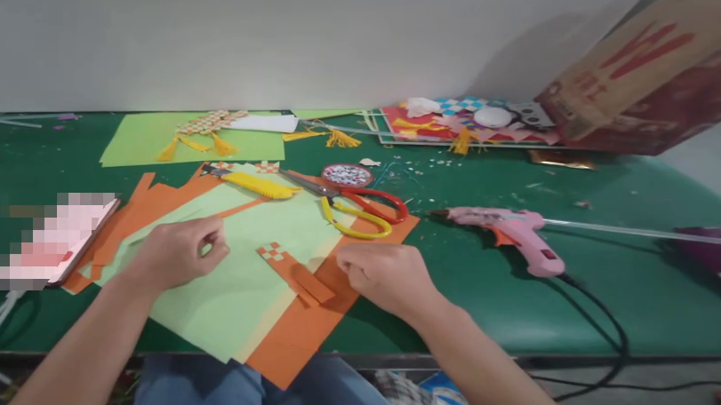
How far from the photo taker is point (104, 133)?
423mm

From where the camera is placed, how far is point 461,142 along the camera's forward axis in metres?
0.57

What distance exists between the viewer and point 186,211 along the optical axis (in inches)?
13.17

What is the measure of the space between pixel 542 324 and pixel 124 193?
529 millimetres

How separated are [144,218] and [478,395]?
0.40 meters

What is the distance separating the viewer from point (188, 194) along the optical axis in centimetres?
35.7

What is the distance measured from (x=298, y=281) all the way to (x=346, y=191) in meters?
0.19

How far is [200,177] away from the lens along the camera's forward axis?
1.270 feet

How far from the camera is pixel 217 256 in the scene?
0.824 feet

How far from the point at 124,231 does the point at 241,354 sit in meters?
0.24

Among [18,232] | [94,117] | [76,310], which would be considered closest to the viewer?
[76,310]

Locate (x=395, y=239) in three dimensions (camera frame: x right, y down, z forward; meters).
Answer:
(0.038, 0.059, 0.373)

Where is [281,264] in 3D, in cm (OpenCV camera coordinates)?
(-8.4, 9.2, 30.6)

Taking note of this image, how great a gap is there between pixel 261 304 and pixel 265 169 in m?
0.27

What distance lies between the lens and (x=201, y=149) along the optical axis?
1.440 feet

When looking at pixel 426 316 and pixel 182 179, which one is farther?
pixel 182 179

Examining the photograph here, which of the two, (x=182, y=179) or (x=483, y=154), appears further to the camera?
(x=483, y=154)

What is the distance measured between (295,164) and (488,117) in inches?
14.01

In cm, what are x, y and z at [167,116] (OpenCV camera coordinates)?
(-37.5, -23.3, 49.9)

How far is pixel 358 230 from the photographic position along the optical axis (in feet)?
1.22

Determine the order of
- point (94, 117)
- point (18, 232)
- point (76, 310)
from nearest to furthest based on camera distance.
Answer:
point (76, 310)
point (18, 232)
point (94, 117)

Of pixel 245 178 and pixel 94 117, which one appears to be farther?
pixel 94 117

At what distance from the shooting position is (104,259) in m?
0.25
